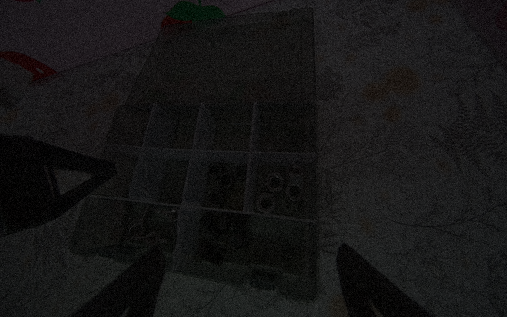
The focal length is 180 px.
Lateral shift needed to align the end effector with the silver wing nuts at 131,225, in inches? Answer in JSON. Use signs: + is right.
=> {"right_in": -6.5}
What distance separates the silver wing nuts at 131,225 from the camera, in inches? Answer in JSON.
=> {"estimate_in": 9.6}
